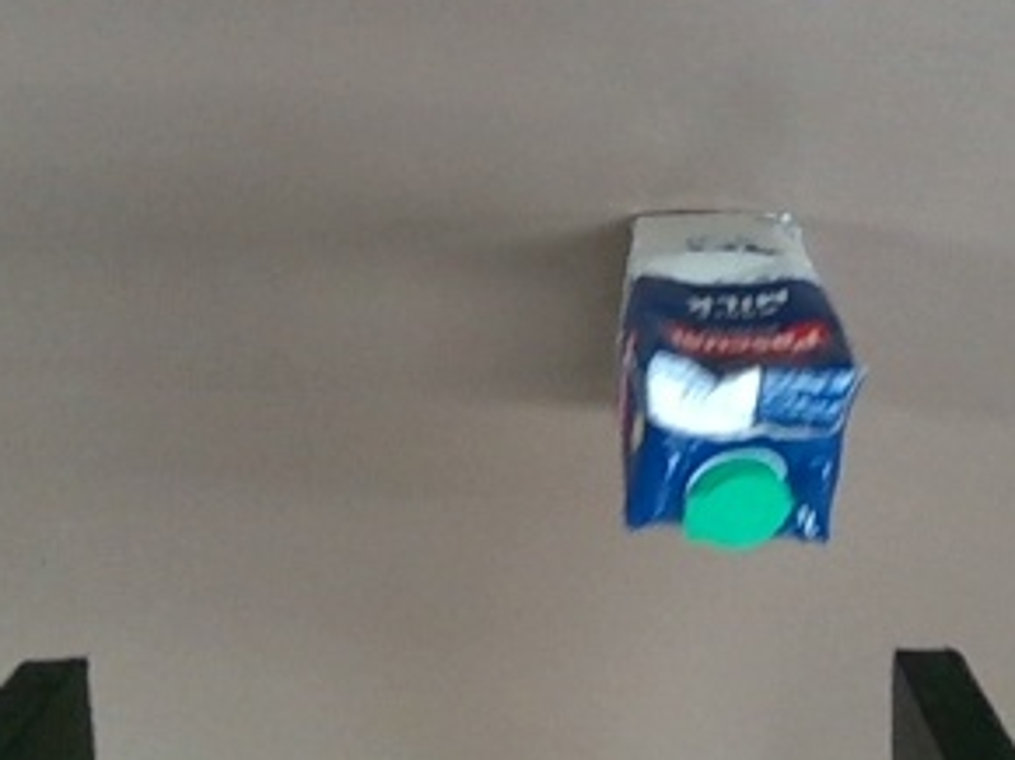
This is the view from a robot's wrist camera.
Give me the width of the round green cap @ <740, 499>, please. Probably around 3.4 centimeters.
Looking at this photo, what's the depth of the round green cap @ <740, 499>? 43.5 centimeters or so.
